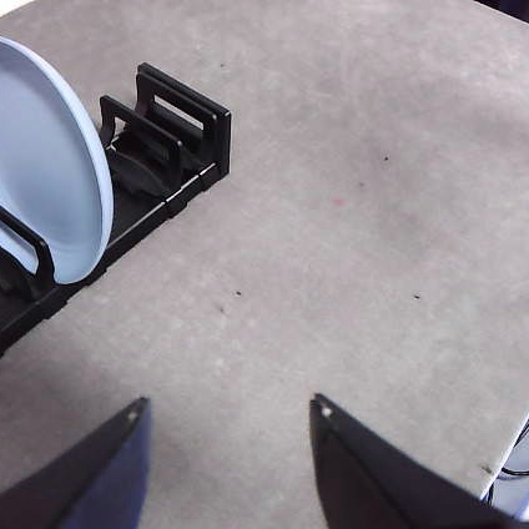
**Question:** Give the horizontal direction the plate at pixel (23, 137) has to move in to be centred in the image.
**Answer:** right

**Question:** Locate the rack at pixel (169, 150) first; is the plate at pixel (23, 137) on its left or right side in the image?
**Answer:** left

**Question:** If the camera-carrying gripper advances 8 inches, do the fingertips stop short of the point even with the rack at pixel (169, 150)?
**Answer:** yes

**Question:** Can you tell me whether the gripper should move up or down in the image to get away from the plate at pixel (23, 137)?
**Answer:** down

